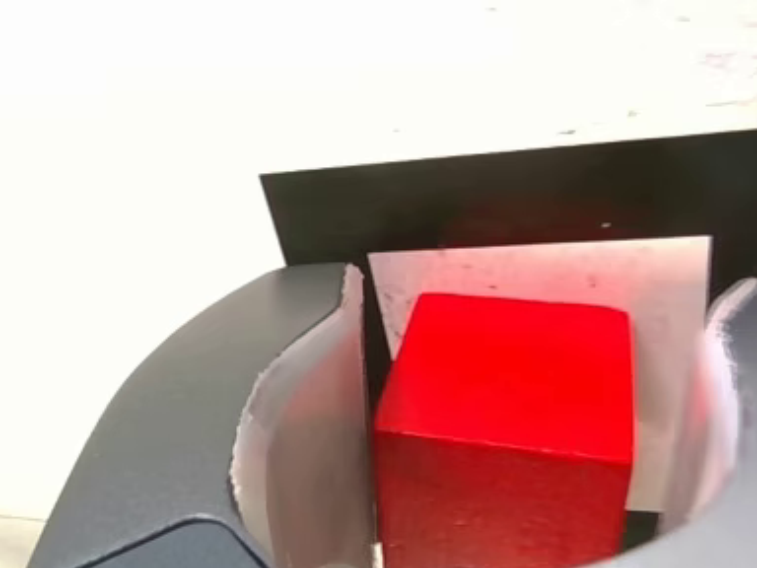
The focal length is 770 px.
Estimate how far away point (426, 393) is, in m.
0.128
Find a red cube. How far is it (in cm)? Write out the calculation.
Position in the image: (505, 417)
Edge pixels: (375, 434), (631, 434)
Size in pixels = 631 - 375 = 256 px
True size ≈ 3.9 cm
Depth = focal length · true size / size in pixels = 770 · 3.9 / 256 = 11.7 cm
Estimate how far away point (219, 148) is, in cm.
14.6
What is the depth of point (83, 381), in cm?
19.8
